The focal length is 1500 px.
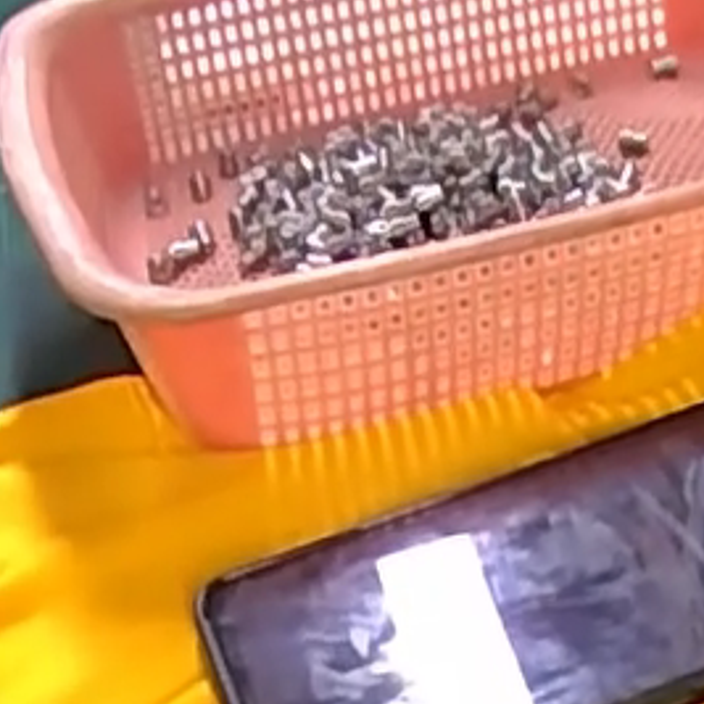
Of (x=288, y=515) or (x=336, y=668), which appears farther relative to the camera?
(x=288, y=515)

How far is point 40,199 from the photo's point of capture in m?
0.400

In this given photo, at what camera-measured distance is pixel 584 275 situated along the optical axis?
39.5 cm

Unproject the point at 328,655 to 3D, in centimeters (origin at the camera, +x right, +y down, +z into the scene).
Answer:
(-0.5, 7.0, 34.8)

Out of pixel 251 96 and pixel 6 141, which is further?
pixel 251 96

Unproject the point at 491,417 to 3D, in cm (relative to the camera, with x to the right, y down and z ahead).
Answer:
(3.8, 1.8, 40.5)

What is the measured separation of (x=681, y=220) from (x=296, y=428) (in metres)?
0.118

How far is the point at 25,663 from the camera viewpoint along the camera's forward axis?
1.224ft

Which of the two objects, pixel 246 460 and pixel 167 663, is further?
pixel 246 460

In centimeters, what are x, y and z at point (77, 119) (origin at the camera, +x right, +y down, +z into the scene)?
(-9.5, -8.1, 52.5)

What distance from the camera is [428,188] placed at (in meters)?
0.477

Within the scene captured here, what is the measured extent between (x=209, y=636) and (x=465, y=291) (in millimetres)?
108

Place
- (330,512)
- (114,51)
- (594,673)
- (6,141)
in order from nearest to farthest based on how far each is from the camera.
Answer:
(594,673)
(330,512)
(6,141)
(114,51)

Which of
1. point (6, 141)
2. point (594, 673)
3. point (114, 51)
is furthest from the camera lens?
point (114, 51)

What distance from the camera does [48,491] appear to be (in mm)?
421

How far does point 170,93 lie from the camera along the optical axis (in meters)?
0.544

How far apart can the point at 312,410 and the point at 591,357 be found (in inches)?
3.16

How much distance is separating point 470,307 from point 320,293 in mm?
43

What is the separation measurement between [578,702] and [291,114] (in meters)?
0.295

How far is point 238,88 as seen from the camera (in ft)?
1.825

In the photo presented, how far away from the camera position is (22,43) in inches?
19.28

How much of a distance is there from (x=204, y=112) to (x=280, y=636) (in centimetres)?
25.7

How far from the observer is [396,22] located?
1.800 ft
